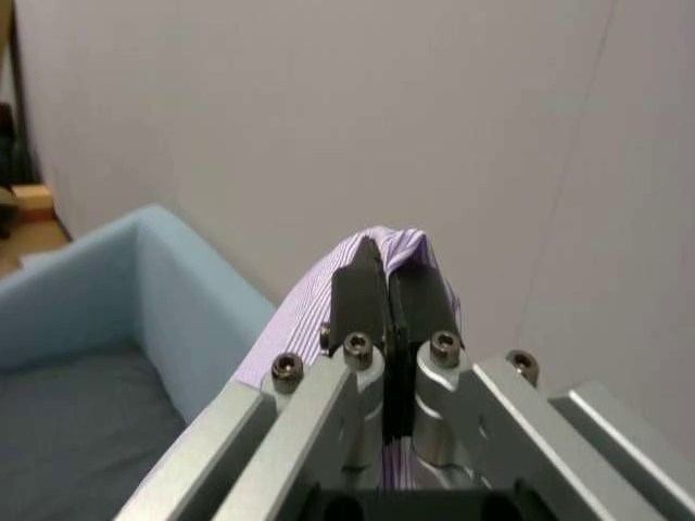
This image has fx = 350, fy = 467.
Q: Tell me the distance from the viewpoint to pixel (359, 286). In m, please. A rough figure will do.
A: 0.12 m.
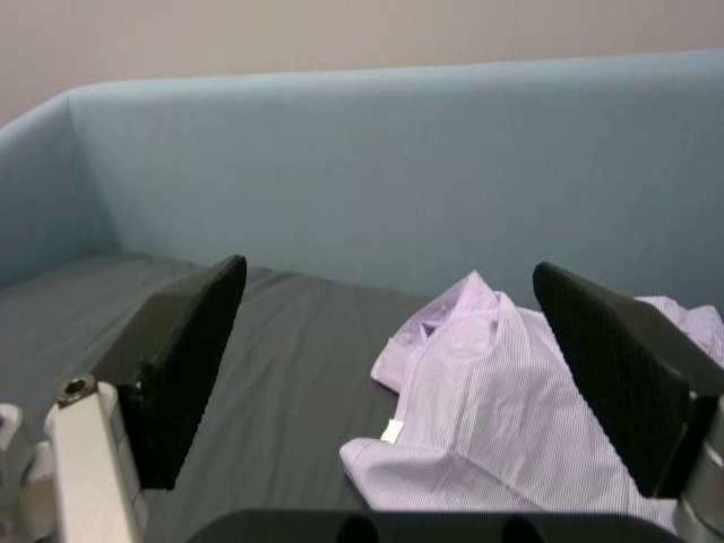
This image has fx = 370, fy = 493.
Q: Tell me the distance from the viewpoint to pixel (35, 372). In m, please. A rough figure will do.
A: 0.49 m.
